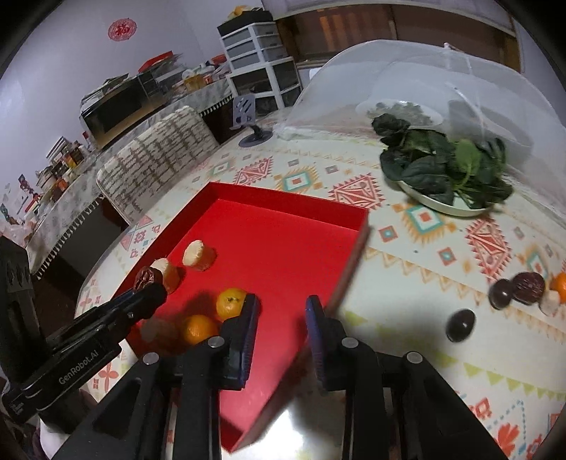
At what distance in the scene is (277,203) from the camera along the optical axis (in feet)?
0.856

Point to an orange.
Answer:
(561, 282)

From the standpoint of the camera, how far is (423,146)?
7.98 inches

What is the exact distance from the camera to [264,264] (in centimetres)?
22.7

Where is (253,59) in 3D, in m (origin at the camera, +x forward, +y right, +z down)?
(0.992, -0.162, -1.164)

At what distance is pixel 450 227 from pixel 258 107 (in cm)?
148.4

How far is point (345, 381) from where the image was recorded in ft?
0.203

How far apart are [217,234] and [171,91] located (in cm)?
145.0

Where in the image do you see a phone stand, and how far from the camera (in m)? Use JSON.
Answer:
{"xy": [247, 120], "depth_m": 0.404}

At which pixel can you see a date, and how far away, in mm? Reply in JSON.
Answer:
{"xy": [144, 277], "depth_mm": 154}

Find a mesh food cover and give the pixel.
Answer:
(406,71)

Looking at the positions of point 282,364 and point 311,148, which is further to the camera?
point 311,148

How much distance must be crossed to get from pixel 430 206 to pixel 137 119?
139.2 cm

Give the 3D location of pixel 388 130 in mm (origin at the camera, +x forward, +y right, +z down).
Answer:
(239, 148, -155)

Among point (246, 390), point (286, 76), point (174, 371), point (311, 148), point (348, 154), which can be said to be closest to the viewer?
point (174, 371)

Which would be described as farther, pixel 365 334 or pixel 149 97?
pixel 149 97

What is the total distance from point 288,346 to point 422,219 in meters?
0.197

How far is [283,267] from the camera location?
21.7 cm

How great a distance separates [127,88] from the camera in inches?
29.90

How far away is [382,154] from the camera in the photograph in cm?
25.0

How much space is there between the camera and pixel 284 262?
221mm
